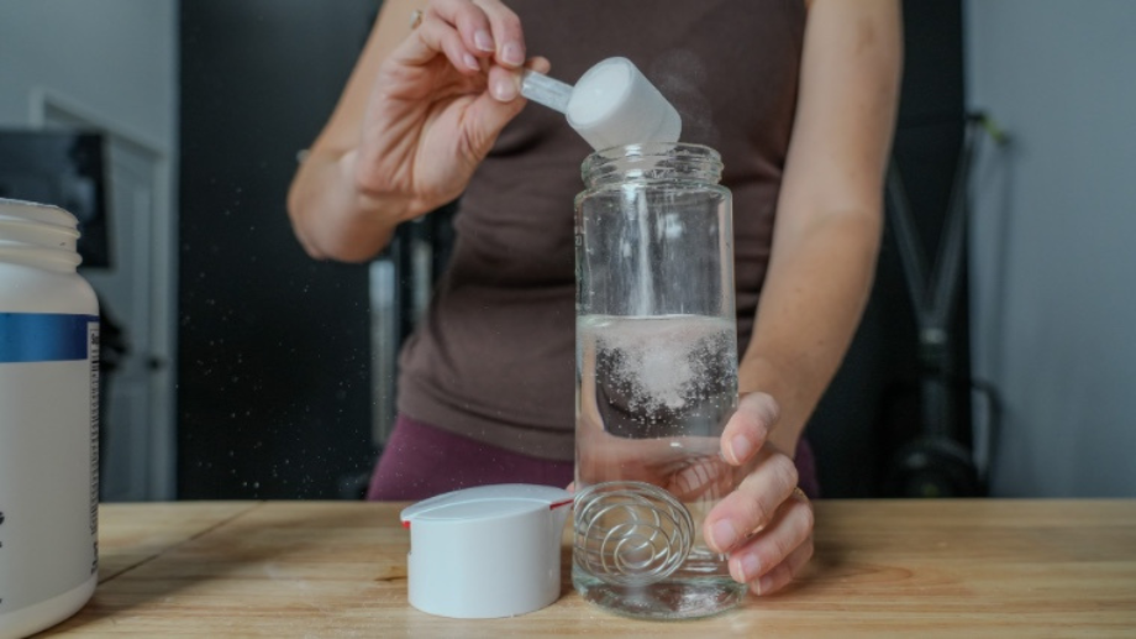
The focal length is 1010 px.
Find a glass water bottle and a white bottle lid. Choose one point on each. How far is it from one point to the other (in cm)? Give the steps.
Glass water bottle: at (653, 381), depth ≈ 44.2 cm
White bottle lid: at (487, 550), depth ≈ 42.7 cm
Difference across the image ≈ 10.1 cm
Depth difference = 44.2 - 42.7 = 1.5 cm
Total distance = √(difference across the image² + depth difference²) = √(10.1² + 1.5²) = 10.2 cm
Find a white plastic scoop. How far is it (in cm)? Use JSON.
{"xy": [609, 104], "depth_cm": 45.8}
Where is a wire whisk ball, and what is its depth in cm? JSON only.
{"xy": [631, 533], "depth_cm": 44.6}
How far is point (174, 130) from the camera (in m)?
0.788
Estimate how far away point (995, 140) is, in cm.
93.8
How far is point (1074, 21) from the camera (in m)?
0.839
